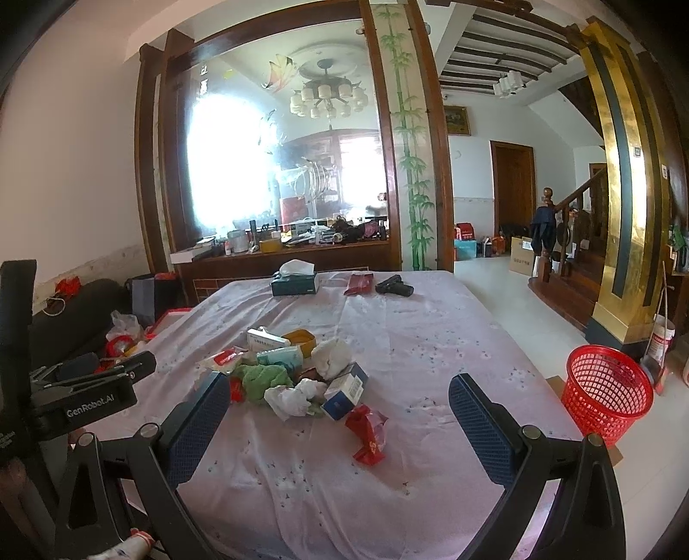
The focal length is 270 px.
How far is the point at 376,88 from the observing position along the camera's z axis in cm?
90.6

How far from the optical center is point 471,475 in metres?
0.219

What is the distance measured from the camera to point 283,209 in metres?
1.442

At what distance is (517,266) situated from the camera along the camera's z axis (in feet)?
10.076

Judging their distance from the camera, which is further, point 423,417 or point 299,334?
point 299,334

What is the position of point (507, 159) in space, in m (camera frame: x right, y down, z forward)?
(3.140, -2.576, 3.692)

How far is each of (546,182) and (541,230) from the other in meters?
2.716

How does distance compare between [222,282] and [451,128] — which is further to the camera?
[451,128]

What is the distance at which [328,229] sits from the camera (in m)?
1.224

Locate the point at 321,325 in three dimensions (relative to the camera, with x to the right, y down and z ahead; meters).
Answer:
(-0.043, 0.068, 0.632)

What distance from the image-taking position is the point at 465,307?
0.639 metres

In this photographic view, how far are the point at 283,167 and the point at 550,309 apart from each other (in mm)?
2723

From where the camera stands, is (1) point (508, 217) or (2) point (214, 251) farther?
(1) point (508, 217)

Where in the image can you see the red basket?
(607,392)

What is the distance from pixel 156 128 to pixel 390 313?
177.4cm

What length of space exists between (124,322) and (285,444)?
125.3 cm

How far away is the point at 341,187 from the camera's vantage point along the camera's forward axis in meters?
1.374

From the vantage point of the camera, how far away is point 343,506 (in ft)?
0.690
